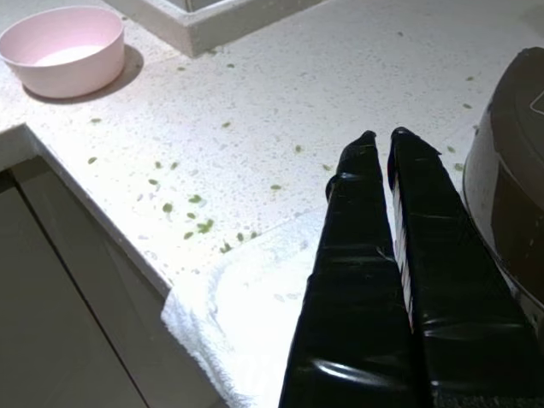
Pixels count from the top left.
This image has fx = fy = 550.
> How much depth separates the spot at pixel (86,78) from the spot at pixel (51,290)? In mm, please.
146 mm
> How far would I have to move to get from the spot at pixel (50,370) to the spot at pixel (37,22) in a straight line? In mm, please.
445 mm
> Tell me the distance from the viewpoint to the spot at pixel (452,102). In mm, please.
511 mm
> the spot at pixel (470,95) further from lens than the spot at pixel (50,370)
Nope
> Where along the depth axis is the spot at pixel (37,22), counting from the camera? In mm, please.
606 mm
> I need the actual distance from the spot at pixel (51,290) to the spot at pixel (470,95), not the on-screen one. In mm, please.
536 mm
> How far does the camera sit from the spot at pixel (334,145)? In mm, please.
484 mm
